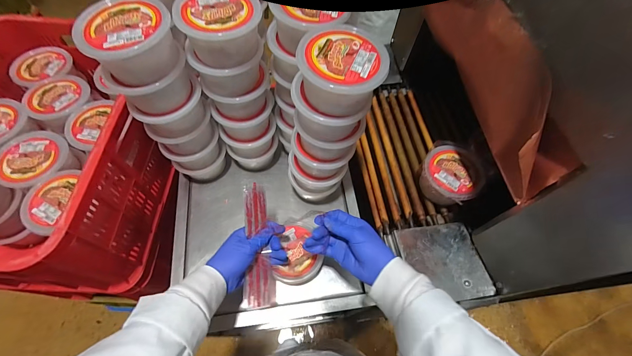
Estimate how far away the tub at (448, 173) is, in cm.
59.2
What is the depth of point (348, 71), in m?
0.361
